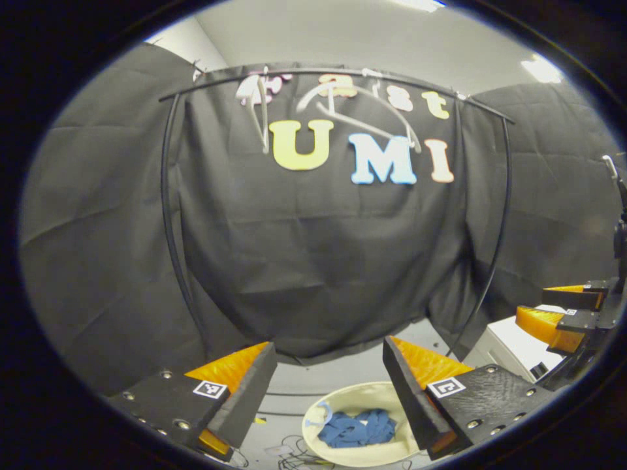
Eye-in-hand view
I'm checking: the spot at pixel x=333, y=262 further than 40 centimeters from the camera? Yes.
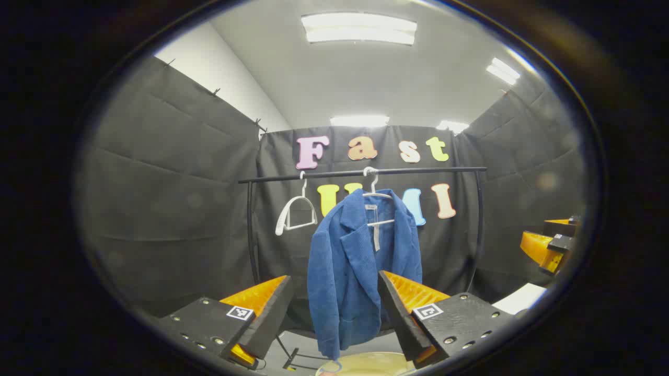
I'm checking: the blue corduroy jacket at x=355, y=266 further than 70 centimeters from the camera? No.
